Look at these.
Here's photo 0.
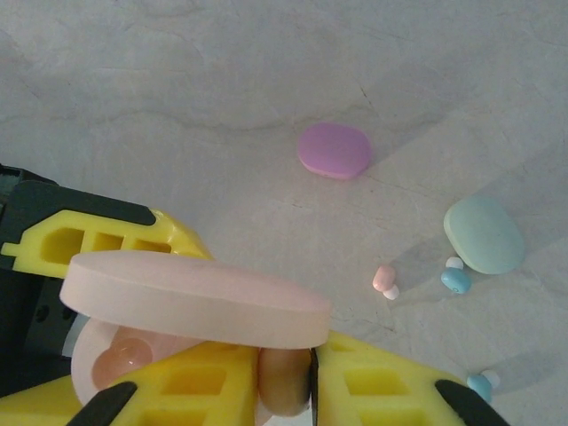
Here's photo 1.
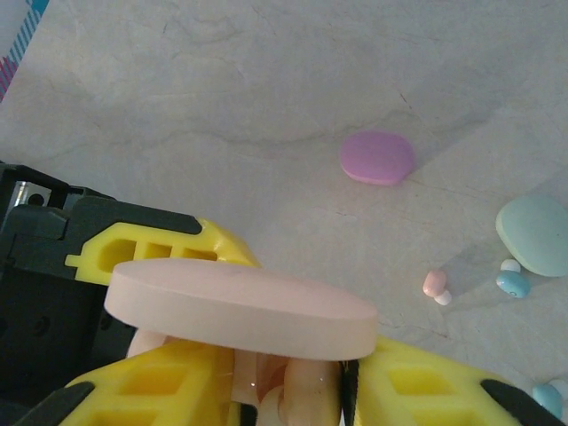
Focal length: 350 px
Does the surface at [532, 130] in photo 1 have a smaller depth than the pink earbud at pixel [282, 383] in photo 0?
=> No
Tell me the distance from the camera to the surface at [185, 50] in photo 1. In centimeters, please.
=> 39.4
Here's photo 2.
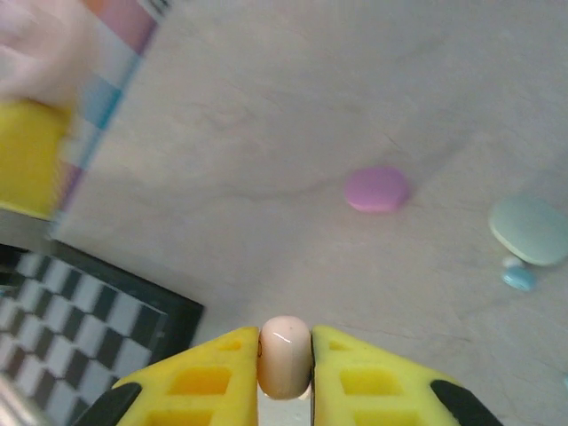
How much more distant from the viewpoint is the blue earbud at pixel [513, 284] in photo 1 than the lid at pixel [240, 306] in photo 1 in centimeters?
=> 18.5
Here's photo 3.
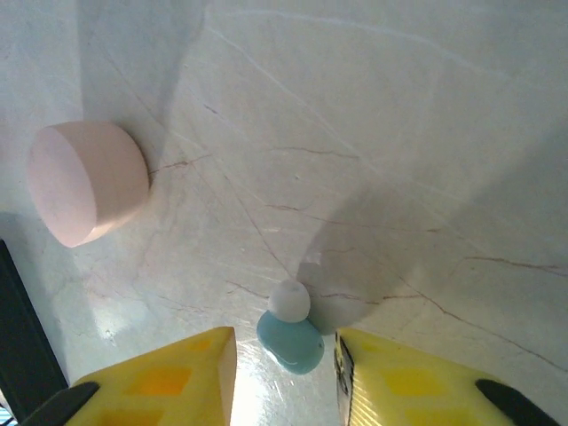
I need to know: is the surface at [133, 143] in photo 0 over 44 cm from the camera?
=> No
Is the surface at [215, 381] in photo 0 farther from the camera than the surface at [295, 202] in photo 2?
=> No
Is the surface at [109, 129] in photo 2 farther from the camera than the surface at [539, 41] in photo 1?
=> Yes
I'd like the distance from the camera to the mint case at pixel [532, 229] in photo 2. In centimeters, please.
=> 26.0
